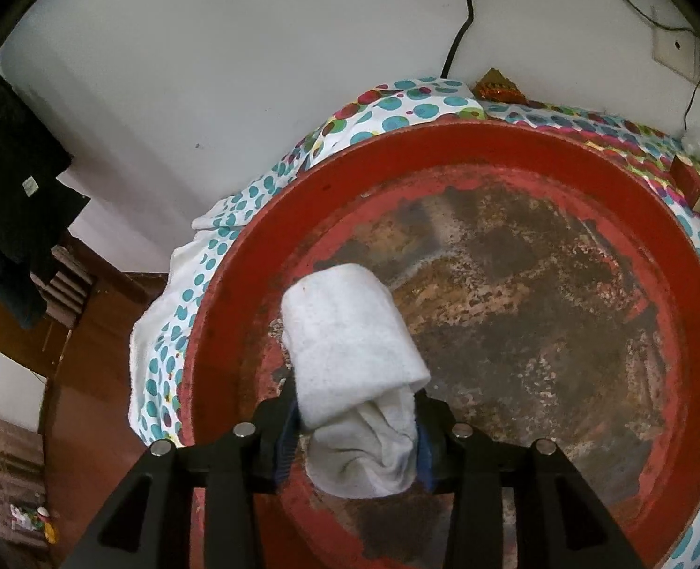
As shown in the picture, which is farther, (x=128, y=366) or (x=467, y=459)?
(x=128, y=366)

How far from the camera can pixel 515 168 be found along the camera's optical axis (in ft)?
0.614

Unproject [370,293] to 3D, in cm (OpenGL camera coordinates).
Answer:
(0.8, -0.3, -10.6)

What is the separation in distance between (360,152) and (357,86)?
0.670 feet

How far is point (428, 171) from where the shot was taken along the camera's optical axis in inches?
8.24

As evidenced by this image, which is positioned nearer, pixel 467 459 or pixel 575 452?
pixel 467 459

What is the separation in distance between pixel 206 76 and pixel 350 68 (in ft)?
0.753

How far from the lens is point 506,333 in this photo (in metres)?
0.134

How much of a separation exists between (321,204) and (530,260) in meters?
0.147

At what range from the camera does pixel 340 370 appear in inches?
3.58

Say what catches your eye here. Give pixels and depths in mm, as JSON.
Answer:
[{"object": "worn round red tray", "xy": [569, 171], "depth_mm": 158}, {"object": "rolled white sock", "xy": [353, 349], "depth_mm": 94}]

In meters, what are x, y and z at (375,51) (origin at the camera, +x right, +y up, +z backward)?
(0.030, 0.284, -0.263)

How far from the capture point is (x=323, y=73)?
30.5 centimetres

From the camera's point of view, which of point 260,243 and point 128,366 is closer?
point 260,243

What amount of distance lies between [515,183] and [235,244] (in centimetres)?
20.4

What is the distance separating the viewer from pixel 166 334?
37.8 cm

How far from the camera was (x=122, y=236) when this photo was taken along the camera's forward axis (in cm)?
88.9

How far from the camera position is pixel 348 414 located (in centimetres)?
8.9
